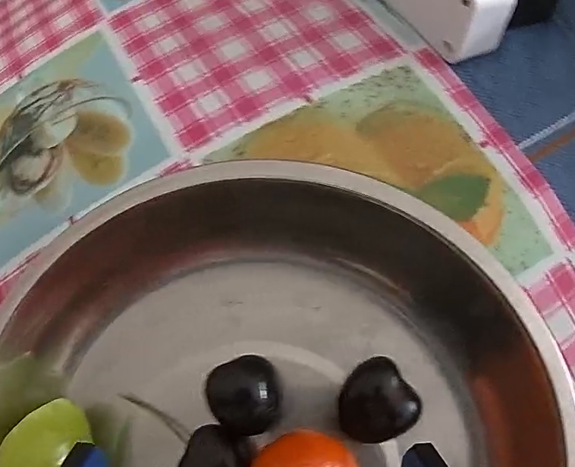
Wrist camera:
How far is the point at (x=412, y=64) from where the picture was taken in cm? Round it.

Its depth is about 22 cm.

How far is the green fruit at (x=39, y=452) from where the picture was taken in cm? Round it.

Its depth is about 13 cm.

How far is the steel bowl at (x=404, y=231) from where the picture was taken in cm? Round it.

Its depth is about 16 cm.

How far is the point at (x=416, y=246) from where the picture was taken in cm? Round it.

Its depth is about 16 cm.

